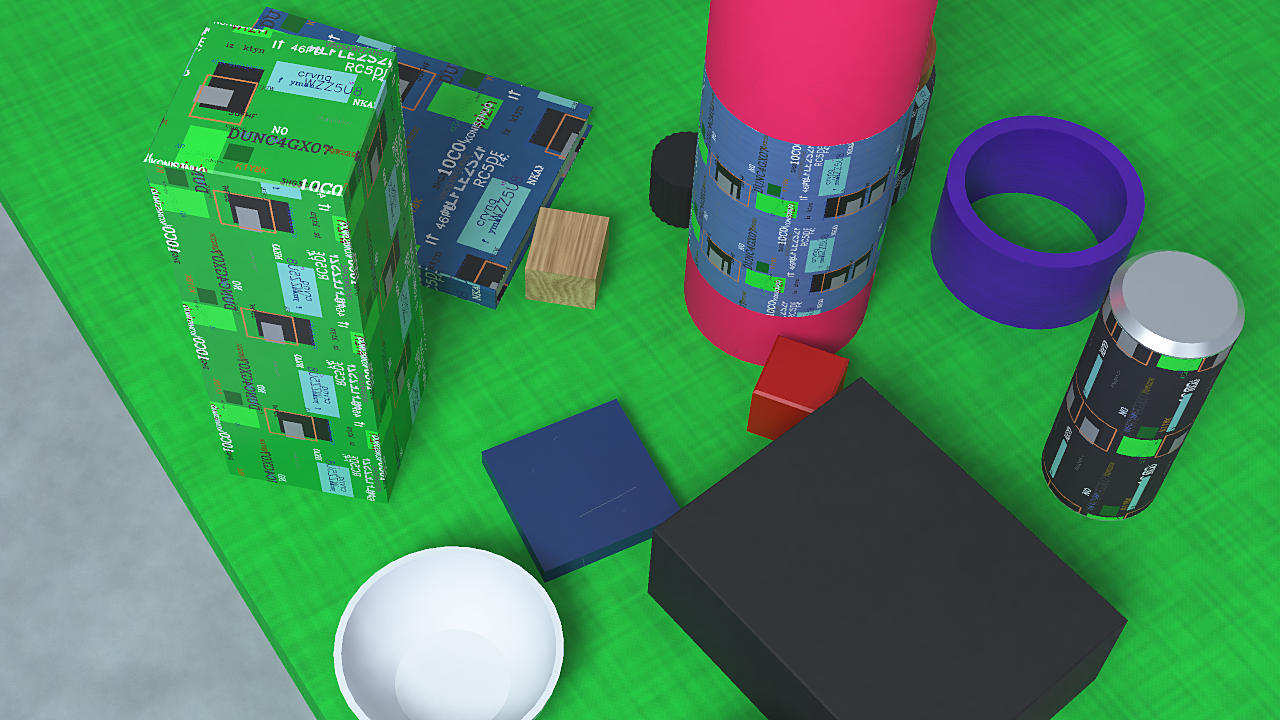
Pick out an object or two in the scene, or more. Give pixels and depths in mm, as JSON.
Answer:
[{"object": "box", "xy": [876, 581], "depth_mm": 741}, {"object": "bowl", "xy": [449, 640], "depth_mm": 776}]

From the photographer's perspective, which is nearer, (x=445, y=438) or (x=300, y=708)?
(x=445, y=438)

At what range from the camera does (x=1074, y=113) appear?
964 millimetres

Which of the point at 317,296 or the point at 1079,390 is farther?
the point at 1079,390

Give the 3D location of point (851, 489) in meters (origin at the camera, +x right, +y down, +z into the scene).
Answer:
(0.087, 0.053, 0.765)

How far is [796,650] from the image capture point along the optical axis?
0.722m

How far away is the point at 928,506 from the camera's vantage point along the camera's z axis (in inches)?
29.98

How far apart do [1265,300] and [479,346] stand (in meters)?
0.378

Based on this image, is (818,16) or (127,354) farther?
(127,354)

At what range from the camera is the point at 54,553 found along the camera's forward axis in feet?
5.275

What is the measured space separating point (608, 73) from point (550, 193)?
0.291 feet

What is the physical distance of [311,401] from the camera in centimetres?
75.8

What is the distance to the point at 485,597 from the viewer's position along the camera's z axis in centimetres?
77.6

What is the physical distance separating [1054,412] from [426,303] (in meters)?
0.296

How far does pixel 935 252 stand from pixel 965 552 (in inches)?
7.77

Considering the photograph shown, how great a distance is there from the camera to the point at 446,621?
0.779 metres

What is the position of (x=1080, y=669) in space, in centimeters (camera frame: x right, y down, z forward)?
(17.4, 12.2, 73.7)

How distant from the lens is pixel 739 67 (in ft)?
2.374
